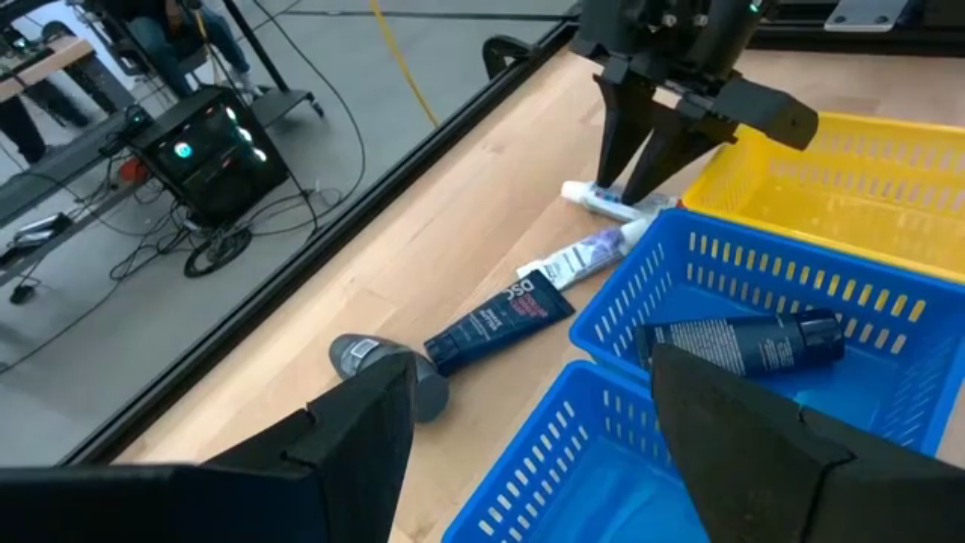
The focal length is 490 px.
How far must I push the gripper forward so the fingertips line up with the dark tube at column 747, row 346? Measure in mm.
142 mm.

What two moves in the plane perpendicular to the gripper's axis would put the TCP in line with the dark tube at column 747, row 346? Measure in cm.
Move the gripper 13.3 cm to the right and 7.2 cm down.

